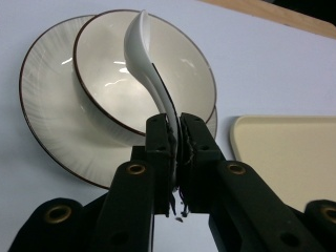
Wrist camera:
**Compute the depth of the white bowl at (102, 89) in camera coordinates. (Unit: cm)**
Around 20.8 centimetres.

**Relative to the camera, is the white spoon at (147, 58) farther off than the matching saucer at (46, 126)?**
No

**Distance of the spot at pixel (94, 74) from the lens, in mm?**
Estimated at 191 millimetres.

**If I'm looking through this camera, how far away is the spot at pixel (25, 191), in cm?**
Depth: 16.0 centimetres.

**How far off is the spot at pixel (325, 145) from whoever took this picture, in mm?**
That's 358 millimetres.

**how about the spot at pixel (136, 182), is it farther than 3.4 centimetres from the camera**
Yes

